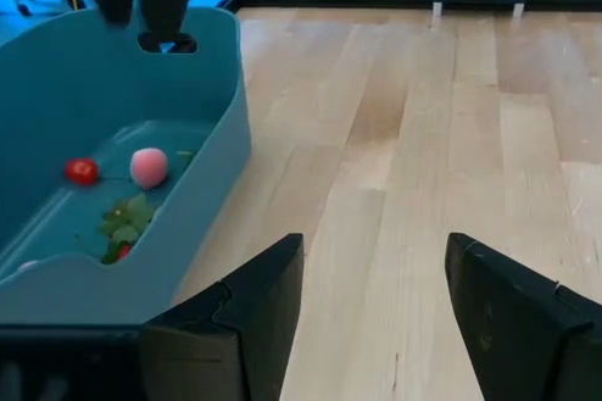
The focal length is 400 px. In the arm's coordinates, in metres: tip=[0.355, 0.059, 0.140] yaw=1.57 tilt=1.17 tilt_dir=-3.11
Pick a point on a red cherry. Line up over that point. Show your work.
Red cherry: at (82, 170)
Spot straight below the gripper: below the image
Gap right in the image ≈ -0.250 m
Gap up in the image ≈ 0.196 m
Image right, in the arm's axes = (cos(yaw), sin(yaw)) = (cos(1.57), sin(1.57)) = (0.001, 1.000)
Image up, in the arm's axes = (-sin(yaw), cos(yaw)) = (-1.000, 0.001)
Move = gap right × image right + gap up × image up = -0.250 × (0.001, 1.000) + 0.196 × (-1.000, 0.001) = (-0.196, -0.250) m
Target = tip + move = (0.355, 0.059) + (-0.196, -0.250) = (0.159, -0.191) m
Distance to move = √((-0.196)² + (-0.250)²) = 0.318 m
Lined up before moving (within 0.02 m)? 0.318 ≥ 0.02, so no
